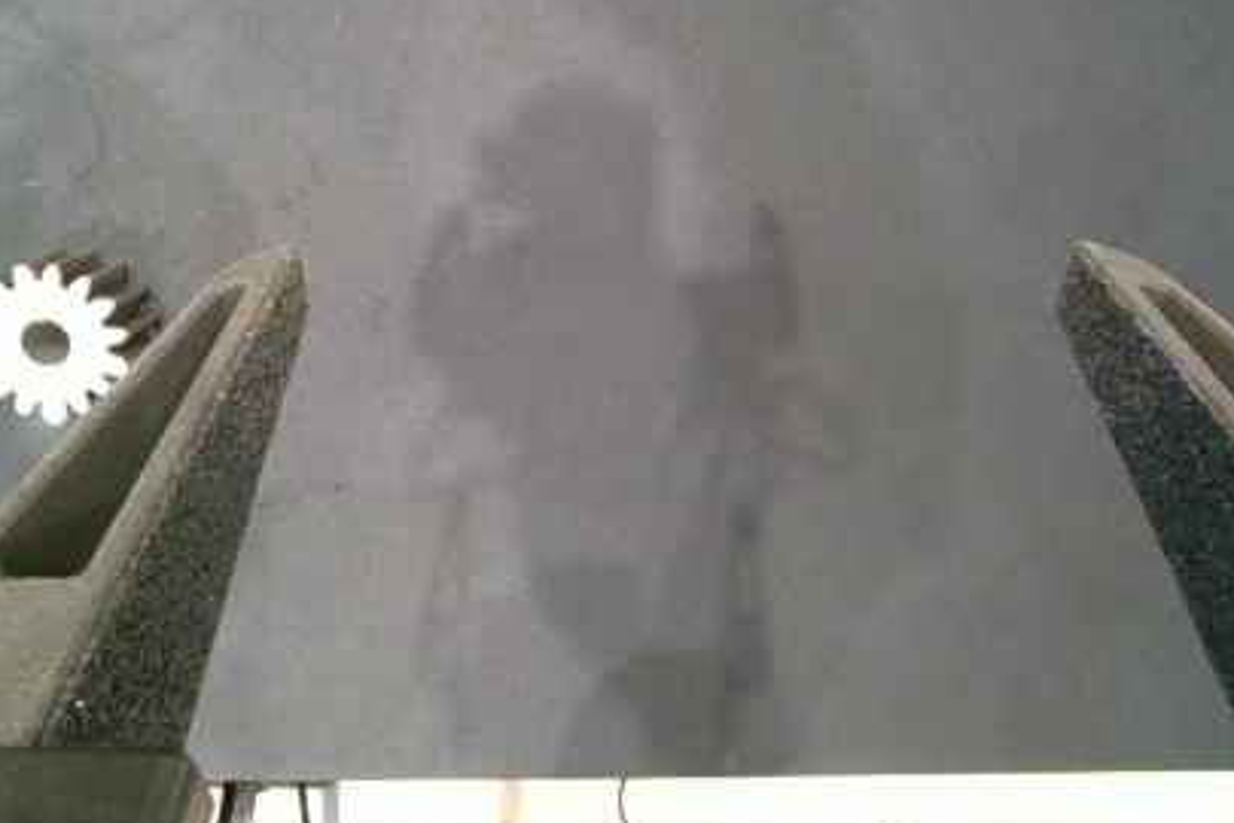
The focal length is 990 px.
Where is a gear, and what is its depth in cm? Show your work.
Location: (68, 321)
Edge pixels: (5, 395), (102, 266)
Size in the image = sqrt((102 - 5)^2 + (395 - 266)^2) = 161 px
Real size: about 5.1 cm
Distance = focal length * real size / size in the image = 990 * 5.1 / 161 = 31.4 cm
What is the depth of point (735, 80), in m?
0.330
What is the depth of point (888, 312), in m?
0.351
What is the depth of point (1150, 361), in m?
0.105
